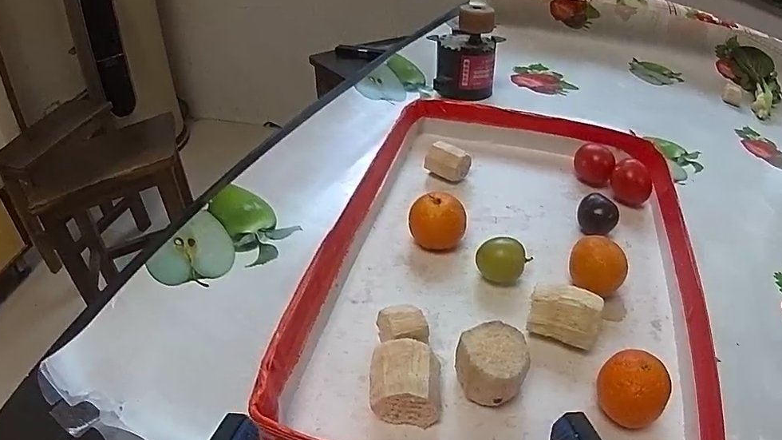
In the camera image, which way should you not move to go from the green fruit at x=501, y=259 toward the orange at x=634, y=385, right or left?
left
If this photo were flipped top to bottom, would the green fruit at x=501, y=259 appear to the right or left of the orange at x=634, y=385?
left
